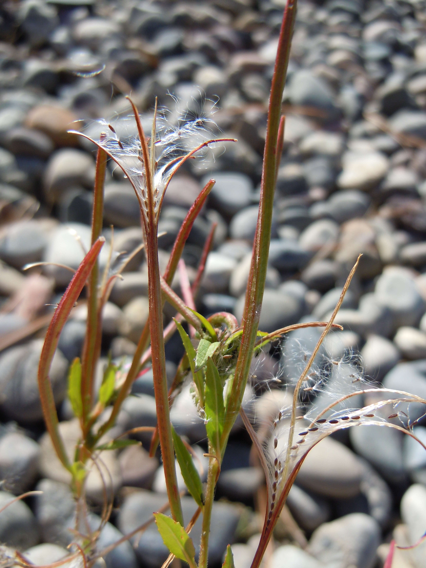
- Which is nearest the camera out of the green leaf at pixel (214,406) and the pebble at pixel (379,357)?
- the green leaf
- Quick one: the smooth rounded stone at pixel (94,474) or the brown stone at pixel (54,124), which is farther out from the camera?
- the brown stone
- Where along the depth axis is the spot at (42,137), counting from the camera?
- approx. 26.9 centimeters
- what depth is the spot at (34,3) at
- approx. 34.2 centimeters
